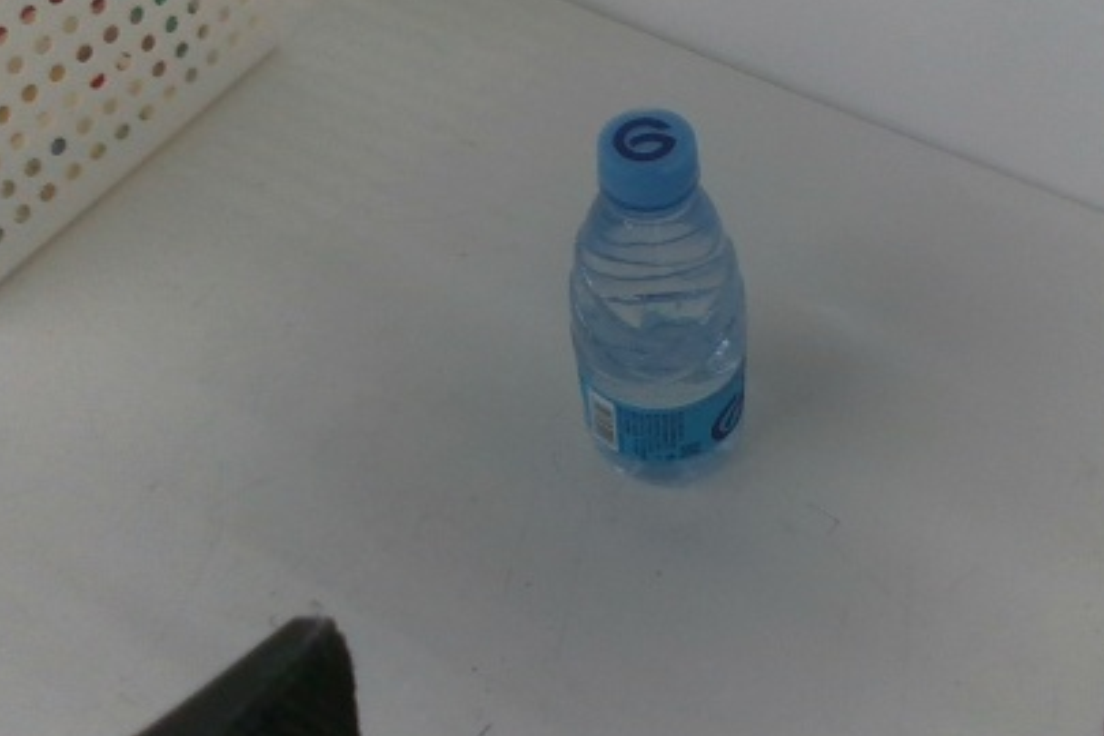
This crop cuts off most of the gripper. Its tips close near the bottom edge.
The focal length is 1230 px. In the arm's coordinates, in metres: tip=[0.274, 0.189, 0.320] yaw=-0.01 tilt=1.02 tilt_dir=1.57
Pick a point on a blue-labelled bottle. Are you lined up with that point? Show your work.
Blue-labelled bottle: at (655, 284)
Where the gripper would land if lowered vertically: below the picture
Offset right in the picture: about -0.015 m
Offset up in the picture: about 0.226 m
Picture right, in the arm's axes = (cos(yaw), sin(yaw)) = (cos(-0.01), sin(-0.01)) = (1.000, -0.010)
Picture up, in the arm's axes = (-sin(yaw), cos(yaw)) = (0.010, 1.000)
Move = offset right * picture right + offset up * picture up = -0.015 * (1.000, -0.010) + 0.226 * (0.010, 1.000) = (-0.013, 0.226) m
New position = tip + move = (0.274, 0.189) + (-0.013, 0.226) = (0.261, 0.415) m
Distance to move = sqrt((-0.013)^2 + 0.226^2) = 0.226 m
Lined up (within 0.02 m)? 0.226 >= 0.02, so no
